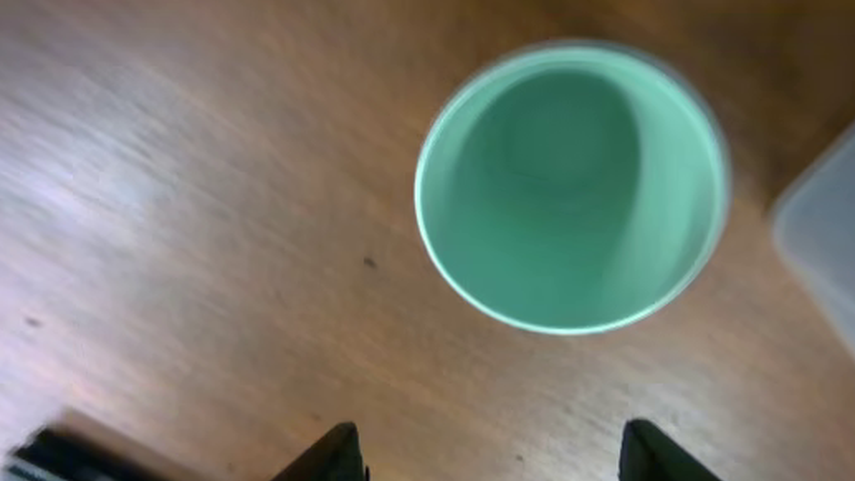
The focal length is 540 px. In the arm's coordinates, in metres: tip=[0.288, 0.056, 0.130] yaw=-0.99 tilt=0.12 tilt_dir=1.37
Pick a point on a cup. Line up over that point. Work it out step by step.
Cup: at (571, 174)
Spot straight below the gripper: (514, 295)
Error right in the picture ≈ 0.018 m
Error up in the picture ≈ 0.020 m
Picture right, in the arm's axes = (cos(yaw), sin(yaw)) = (cos(-0.99), sin(-0.99)) = (0.549, -0.836)
Picture up, in the arm's axes = (-sin(yaw), cos(yaw)) = (0.836, 0.549)
Move = error right × picture right + error up × picture up = 0.018 × (0.549, -0.836) + 0.020 × (0.836, 0.549) = (0.027, -0.004) m
Target = tip + move = (0.288, 0.056) + (0.027, -0.004) = (0.315, 0.052) m
Distance to move = √(0.027² + (-0.004)²) = 0.027 m
Lined up to begin with (within 0.02 m)? 0.027 ≥ 0.02, so no
